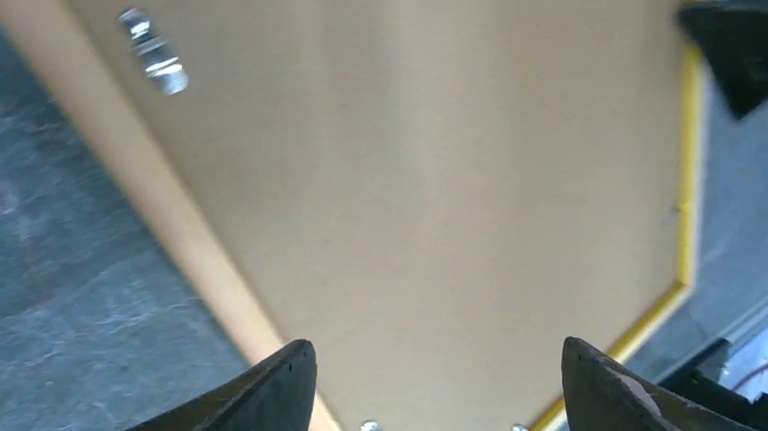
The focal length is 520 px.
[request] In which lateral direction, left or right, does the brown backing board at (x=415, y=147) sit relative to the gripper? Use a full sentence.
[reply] From the hand's current position, the brown backing board at (x=415, y=147) is to the left.
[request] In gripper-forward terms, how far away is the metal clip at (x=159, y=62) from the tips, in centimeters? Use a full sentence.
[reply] Projected onto the approach axis, the distance from the fingertips to the metal clip at (x=159, y=62) comes to 7.8 cm.
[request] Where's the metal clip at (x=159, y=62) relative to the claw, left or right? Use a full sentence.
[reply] In this image, the metal clip at (x=159, y=62) sits on the gripper's left.
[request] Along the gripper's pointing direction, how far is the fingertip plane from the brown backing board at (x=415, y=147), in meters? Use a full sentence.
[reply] The axial distance from the jaws to the brown backing board at (x=415, y=147) is 0.119 m.
